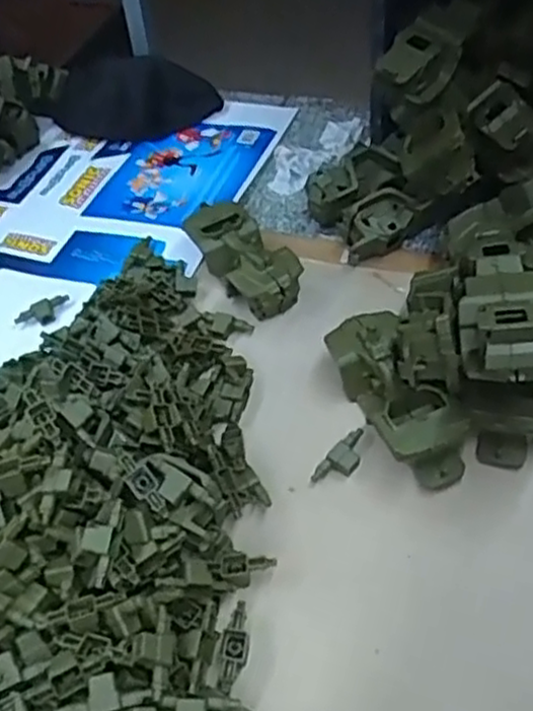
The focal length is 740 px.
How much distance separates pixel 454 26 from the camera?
2.532 feet

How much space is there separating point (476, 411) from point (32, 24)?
1.189 metres

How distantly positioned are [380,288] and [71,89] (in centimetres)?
54.4

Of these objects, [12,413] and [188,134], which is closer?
[12,413]

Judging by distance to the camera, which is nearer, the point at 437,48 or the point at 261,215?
the point at 437,48

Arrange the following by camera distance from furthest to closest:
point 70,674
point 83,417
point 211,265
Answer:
1. point 211,265
2. point 83,417
3. point 70,674

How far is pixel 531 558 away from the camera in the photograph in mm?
604

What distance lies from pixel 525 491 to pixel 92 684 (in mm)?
384

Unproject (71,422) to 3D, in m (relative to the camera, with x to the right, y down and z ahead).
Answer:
(-0.164, 0.056, 0.621)

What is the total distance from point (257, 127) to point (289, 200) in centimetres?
15.5

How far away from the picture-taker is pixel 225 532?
636 millimetres

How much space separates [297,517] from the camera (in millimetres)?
645

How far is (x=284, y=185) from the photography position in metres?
0.941

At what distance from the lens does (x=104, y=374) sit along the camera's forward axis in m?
0.682

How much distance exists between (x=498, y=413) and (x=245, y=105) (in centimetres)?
59.9

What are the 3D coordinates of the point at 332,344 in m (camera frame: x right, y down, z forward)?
(0.064, -0.011, 0.721)

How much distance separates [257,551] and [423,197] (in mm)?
427

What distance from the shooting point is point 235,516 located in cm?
64.4

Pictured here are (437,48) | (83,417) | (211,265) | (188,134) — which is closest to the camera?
(83,417)

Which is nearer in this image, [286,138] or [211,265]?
[211,265]

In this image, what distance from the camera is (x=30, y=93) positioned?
1.001 meters

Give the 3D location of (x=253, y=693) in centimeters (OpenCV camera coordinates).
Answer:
(-1.0, 25.9, 57.6)

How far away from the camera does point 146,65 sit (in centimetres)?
99.6
